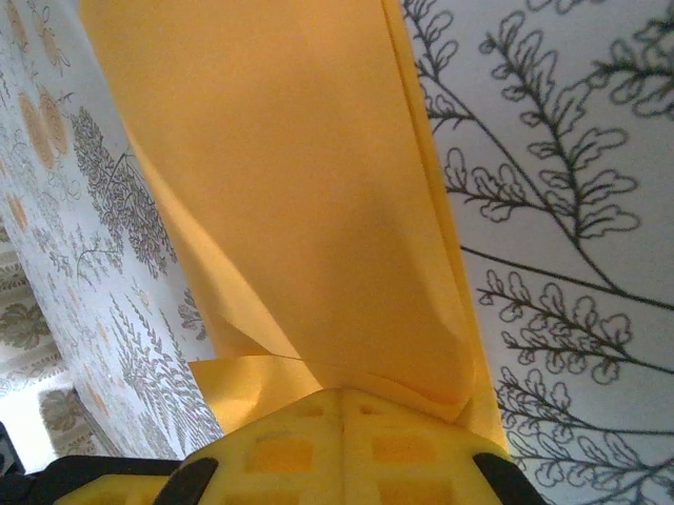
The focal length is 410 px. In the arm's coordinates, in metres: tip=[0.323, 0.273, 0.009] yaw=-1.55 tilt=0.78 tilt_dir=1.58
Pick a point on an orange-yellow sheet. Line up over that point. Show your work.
Orange-yellow sheet: pixel (275, 120)
Where the gripper would land: (347, 407)
Gap right in the picture: about -0.016 m
Gap up in the picture: about 0.061 m
Picture right, in the arm's axes = (cos(yaw), sin(yaw)) = (cos(-1.55), sin(-1.55)) = (0.021, -1.000)
Picture up, in the arm's axes = (-sin(yaw), cos(yaw)) = (1.000, 0.021)
Move = gap right * picture right + gap up * picture up = -0.016 * (0.021, -1.000) + 0.061 * (1.000, 0.021) = (0.061, 0.017) m
New position = tip + move = (0.323, 0.273) + (0.061, 0.017) = (0.384, 0.290) m
Distance to move = sqrt(0.061^2 + 0.017^2) = 0.063 m
Lined up before the move (within 0.02 m)? 0.063 >= 0.02, so no
